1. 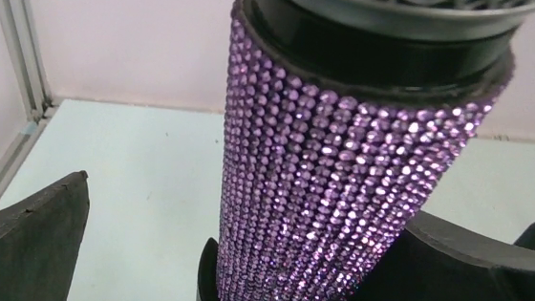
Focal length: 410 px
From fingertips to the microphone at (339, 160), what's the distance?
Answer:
Roughly 9.2 cm
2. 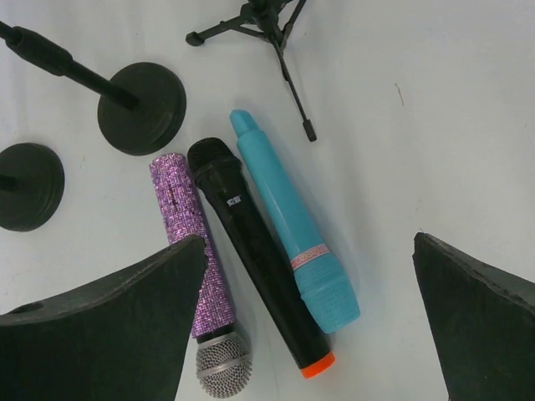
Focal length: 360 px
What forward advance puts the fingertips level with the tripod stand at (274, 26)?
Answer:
Roughly 25.3 cm
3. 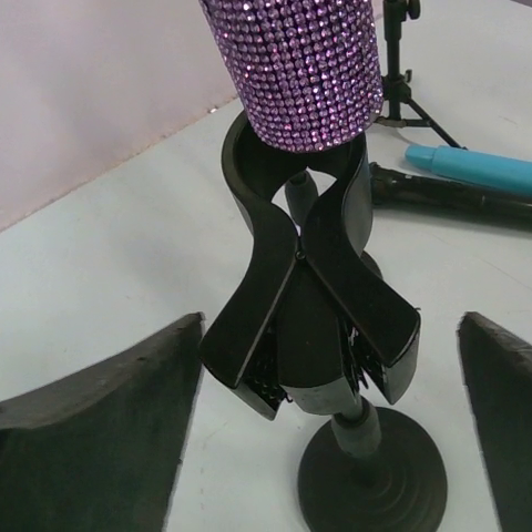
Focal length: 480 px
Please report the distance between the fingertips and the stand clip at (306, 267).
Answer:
Roughly 3.5 cm
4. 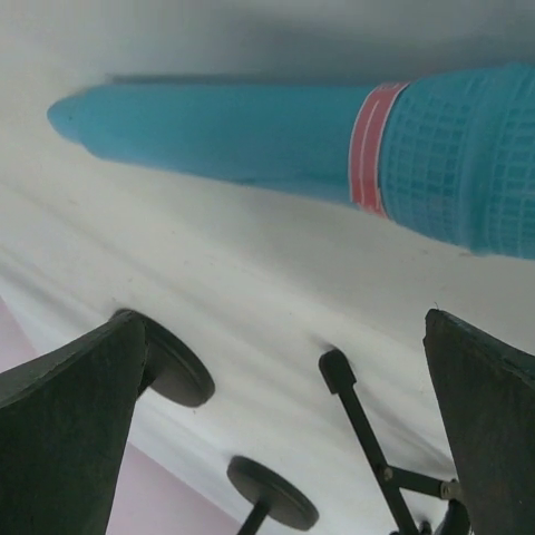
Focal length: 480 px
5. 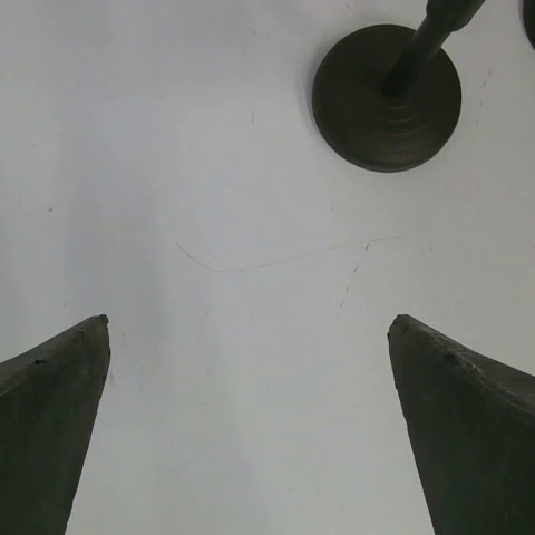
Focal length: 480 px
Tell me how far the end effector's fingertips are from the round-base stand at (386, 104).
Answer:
Roughly 25.8 cm
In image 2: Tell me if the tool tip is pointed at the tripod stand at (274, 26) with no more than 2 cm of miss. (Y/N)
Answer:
N
